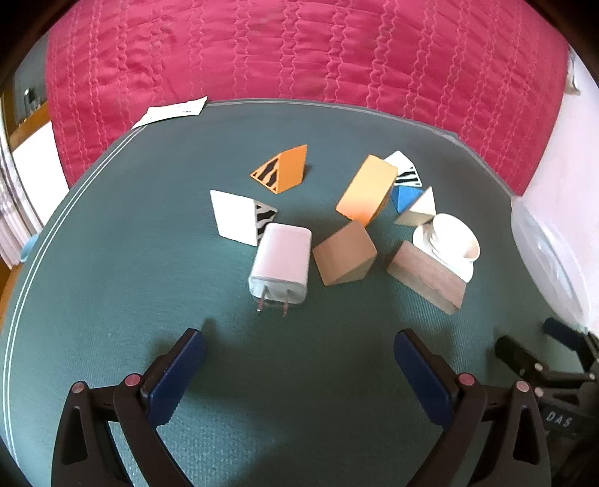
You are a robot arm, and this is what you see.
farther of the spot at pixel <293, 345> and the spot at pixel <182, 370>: The spot at pixel <293, 345>.
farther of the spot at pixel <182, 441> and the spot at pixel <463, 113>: The spot at pixel <463, 113>.
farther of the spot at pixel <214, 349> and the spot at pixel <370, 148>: The spot at pixel <370, 148>.
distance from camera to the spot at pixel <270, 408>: 10 cm.
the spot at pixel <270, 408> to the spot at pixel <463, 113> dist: 73 cm.
